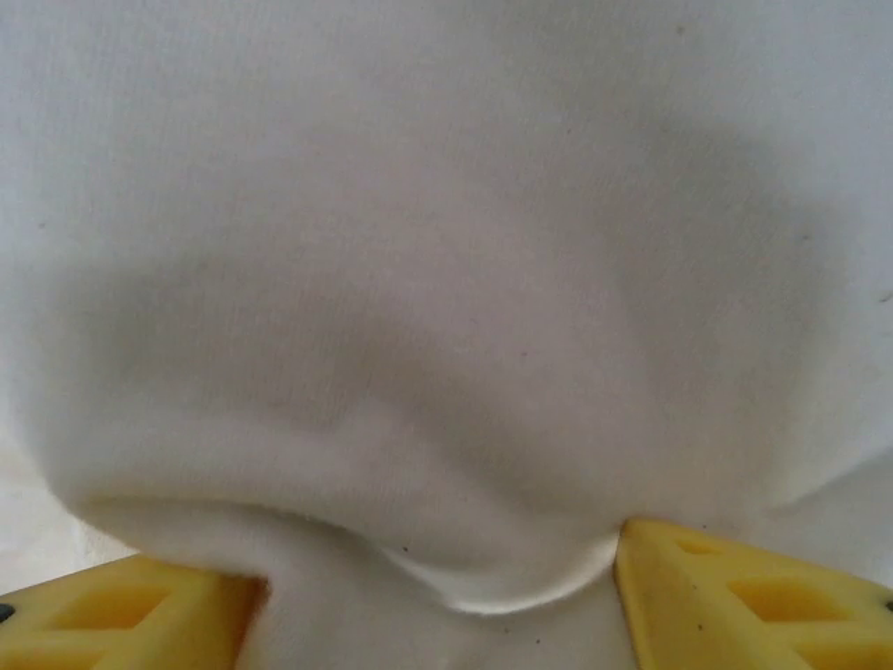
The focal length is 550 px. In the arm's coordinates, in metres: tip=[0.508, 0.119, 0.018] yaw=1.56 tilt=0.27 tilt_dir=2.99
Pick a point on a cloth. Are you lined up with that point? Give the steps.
Cloth: pixel (395, 296)
Spot straight below the gripper: (450, 548)
Error right in the image ≈ -0.008 m
Error up in the image ≈ 0.044 m
Image right, in the arm's axes = (cos(yaw), sin(yaw)) = (cos(1.56), sin(1.56)) = (0.011, 1.000)
Image up, in the arm's axes = (-sin(yaw), cos(yaw)) = (-1.000, 0.011)
Move = error right · image right + error up · image up = -0.008 · (0.011, 1.000) + 0.044 · (-1.000, 0.011) = (-0.044, -0.008) m
Goal = tip + move = (0.508, 0.119) + (-0.044, -0.008) = (0.464, 0.111) m
Distance to move = √((-0.044)² + (-0.008)²) = 0.045 m
Lined up (within 0.02 m)? 0.045 ≥ 0.02, so no
